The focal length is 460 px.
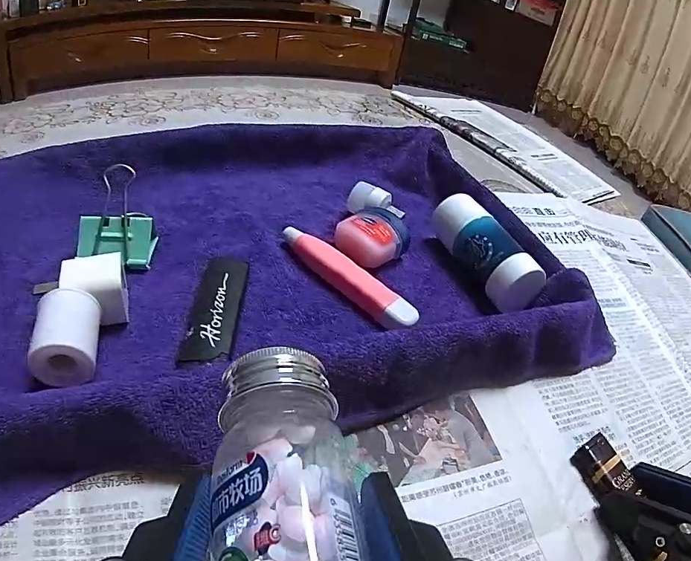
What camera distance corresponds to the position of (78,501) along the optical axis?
0.422 feet

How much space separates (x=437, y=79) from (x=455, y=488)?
2.56 meters

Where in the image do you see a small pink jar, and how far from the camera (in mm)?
[372,235], 252 mm

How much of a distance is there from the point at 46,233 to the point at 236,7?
1.90m

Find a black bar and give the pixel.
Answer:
[216,313]

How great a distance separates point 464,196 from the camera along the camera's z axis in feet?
0.93

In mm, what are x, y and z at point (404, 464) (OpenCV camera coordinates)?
(25, 73, 174)

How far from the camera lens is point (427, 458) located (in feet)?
0.59

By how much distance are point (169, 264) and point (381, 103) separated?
1.332 ft

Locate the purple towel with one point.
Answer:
(212, 398)

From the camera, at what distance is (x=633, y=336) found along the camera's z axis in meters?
0.29

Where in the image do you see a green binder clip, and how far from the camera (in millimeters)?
(115, 235), 216 millimeters

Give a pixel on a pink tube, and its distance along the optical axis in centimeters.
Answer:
[349, 287], 23.1 centimeters

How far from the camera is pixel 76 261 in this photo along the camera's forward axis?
180mm

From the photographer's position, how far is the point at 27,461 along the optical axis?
119 mm

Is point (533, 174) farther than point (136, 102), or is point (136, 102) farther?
point (533, 174)

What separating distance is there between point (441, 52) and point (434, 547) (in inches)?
102.16

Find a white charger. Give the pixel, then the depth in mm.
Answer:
[82, 316], 161 mm

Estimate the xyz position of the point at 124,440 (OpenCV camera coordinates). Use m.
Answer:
(-0.074, 0.052, 0.133)

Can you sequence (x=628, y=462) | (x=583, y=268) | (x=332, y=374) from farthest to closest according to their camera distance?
(x=583, y=268) > (x=628, y=462) > (x=332, y=374)

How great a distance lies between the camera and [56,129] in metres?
0.36

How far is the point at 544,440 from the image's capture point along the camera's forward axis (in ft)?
0.66

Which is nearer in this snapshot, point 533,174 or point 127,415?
point 127,415
